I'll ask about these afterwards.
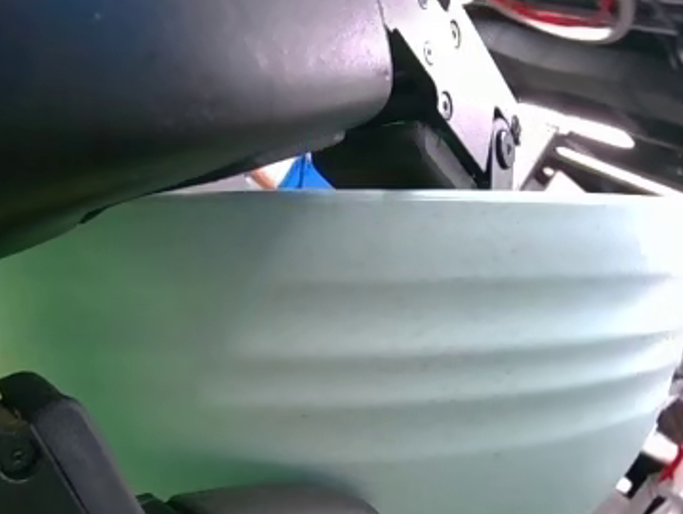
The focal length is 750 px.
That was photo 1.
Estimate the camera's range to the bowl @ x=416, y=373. 9.7 cm.
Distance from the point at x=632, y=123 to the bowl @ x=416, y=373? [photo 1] 510.6 cm.
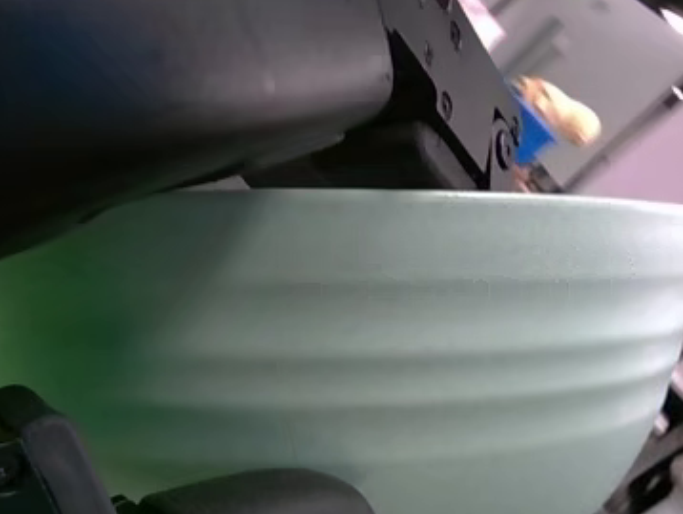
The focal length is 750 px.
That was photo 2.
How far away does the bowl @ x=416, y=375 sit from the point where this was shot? 9.7 cm.
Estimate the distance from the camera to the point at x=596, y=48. 138.3 cm.
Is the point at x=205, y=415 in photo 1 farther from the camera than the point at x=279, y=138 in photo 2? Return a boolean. True
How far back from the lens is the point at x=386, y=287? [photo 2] 9.3 cm.
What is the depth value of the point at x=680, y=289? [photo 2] 11.6 cm.
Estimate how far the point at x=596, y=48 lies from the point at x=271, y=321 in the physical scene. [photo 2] 142.9 cm.
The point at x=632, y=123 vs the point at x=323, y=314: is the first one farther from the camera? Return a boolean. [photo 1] True
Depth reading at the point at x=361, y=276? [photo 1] 9.5 cm.
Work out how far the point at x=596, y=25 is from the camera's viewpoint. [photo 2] 141.8 cm.
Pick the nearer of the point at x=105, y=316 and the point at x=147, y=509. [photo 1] The point at x=147, y=509.
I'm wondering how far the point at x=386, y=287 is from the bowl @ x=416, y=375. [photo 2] 1.3 cm.
